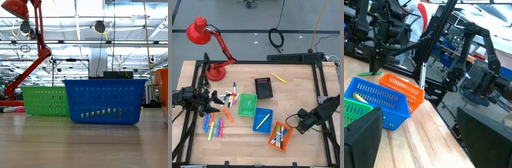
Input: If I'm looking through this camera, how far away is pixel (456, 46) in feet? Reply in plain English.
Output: Pixel (456, 46) sits about 11.4 feet away.
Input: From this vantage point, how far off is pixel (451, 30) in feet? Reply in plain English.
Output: About 11.8 feet.
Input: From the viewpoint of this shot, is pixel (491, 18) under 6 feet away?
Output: Nope.
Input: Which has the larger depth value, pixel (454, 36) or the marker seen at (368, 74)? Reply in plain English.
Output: Pixel (454, 36), by depth.
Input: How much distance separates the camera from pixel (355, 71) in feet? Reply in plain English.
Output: The depth is 1.8 feet.
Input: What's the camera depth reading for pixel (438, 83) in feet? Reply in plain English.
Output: That's 2.6 feet.
